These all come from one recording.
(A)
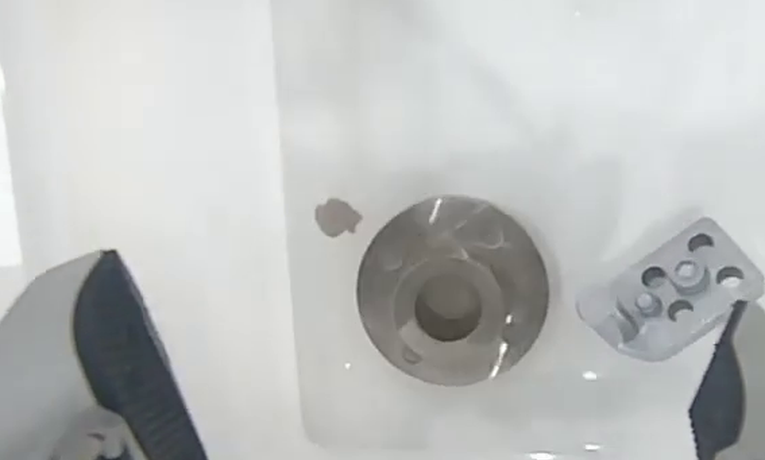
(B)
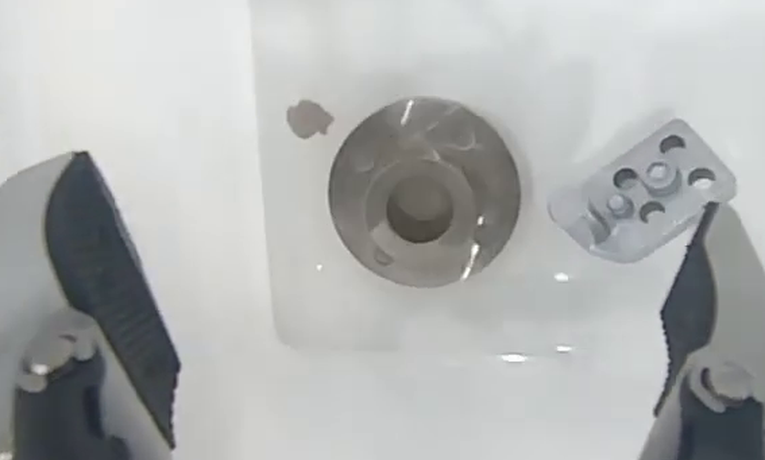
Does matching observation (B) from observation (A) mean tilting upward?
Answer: No.
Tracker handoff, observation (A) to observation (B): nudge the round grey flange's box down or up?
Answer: Up.
